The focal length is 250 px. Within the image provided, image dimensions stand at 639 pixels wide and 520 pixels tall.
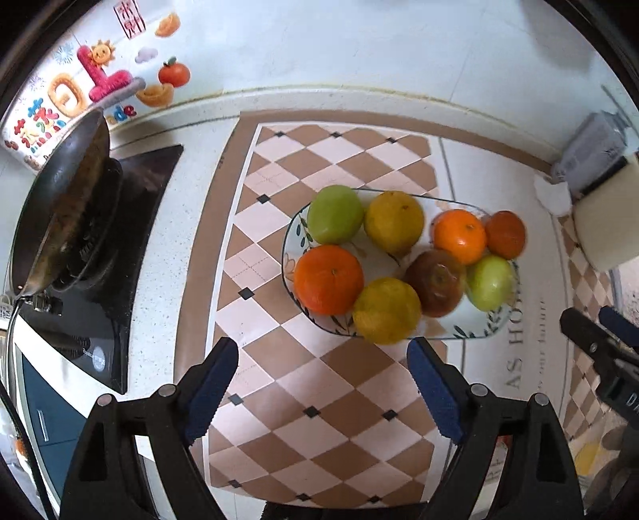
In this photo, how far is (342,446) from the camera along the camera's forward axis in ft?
0.692

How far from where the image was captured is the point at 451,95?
0.268 m

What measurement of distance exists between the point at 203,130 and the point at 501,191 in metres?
0.496

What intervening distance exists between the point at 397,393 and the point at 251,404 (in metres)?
0.154

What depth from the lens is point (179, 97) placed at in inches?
11.50

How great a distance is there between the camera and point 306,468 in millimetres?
204

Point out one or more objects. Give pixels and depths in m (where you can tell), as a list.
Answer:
- black pan [60,200]
- dark orange [505,235]: 0.198 m
- white leaf-patterned plate [471,327]: 0.220 m
- red apple [435,281]: 0.192 m
- yellow-green citrus [387,311]: 0.178 m

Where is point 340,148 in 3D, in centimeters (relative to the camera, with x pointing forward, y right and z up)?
(30.8, 2.6, 17.0)

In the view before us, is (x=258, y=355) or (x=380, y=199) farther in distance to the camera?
(x=258, y=355)

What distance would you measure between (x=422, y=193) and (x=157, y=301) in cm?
36.7

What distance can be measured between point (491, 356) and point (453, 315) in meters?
0.082

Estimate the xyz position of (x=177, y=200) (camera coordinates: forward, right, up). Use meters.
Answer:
(0.297, -0.206, 0.102)

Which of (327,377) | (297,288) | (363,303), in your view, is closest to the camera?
(363,303)

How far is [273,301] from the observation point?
25.5 centimetres

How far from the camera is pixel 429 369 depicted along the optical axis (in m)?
0.088

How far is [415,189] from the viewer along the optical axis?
11.33 inches

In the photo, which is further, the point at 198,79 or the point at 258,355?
the point at 198,79

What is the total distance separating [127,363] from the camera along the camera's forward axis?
0.236 metres
